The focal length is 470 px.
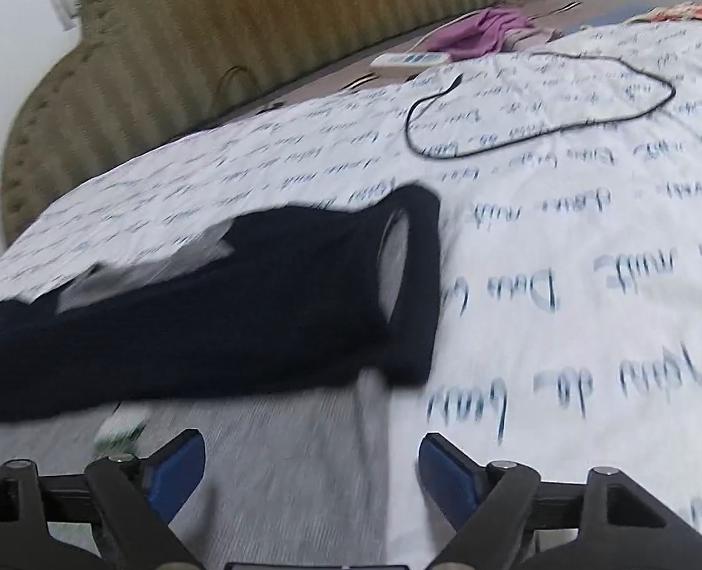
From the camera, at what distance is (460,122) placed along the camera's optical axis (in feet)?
1.383

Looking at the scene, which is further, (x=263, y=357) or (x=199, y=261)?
(x=199, y=261)

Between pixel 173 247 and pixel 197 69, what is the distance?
814 millimetres

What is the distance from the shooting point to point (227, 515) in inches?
6.22

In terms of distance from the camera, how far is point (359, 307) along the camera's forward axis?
20.3 centimetres

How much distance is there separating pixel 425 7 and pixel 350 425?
4.987 feet

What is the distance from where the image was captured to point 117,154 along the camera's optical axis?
0.959 metres

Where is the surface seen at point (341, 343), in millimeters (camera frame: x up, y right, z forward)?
(-25, -4, 202)

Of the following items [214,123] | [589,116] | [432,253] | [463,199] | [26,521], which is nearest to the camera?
[26,521]

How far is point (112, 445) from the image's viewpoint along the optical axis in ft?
0.686

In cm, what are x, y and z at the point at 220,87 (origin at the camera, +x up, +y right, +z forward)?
(49.2, -31.1, 105.3)

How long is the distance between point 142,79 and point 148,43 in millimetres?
89

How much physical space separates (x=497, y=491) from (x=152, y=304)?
10.29 inches

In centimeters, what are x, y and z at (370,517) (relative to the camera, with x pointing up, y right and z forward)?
(-7.5, 0.7, 13.9)

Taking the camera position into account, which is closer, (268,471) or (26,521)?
(26,521)

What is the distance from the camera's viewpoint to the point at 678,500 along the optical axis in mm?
113

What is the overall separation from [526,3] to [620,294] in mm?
1739

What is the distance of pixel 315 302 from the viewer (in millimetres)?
228

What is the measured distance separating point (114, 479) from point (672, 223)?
0.898ft

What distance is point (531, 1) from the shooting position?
1537mm

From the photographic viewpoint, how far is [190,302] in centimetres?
27.6

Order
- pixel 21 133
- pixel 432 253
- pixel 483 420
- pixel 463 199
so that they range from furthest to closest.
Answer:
pixel 21 133 → pixel 463 199 → pixel 432 253 → pixel 483 420

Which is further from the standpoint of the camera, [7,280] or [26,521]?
[7,280]
